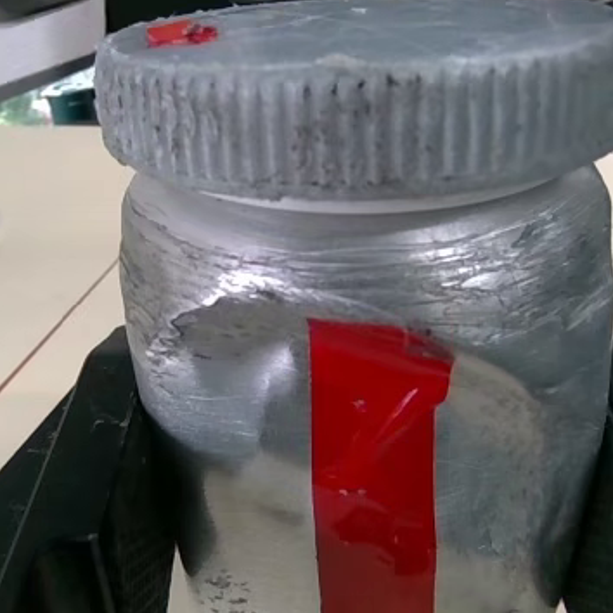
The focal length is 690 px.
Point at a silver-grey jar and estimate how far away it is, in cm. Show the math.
Position in the image: (251, 433)
Edge pixels: (129, 343), (612, 343)
Apparent span = 612 - 129 = 483 px
Actual span ≈ 4.7 cm
Distance = focal length * actual span / apparent span = 690 * 4.7 / 483 = 6.7 cm
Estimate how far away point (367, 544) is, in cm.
6.3
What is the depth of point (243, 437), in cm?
6.2
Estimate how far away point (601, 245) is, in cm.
6.3
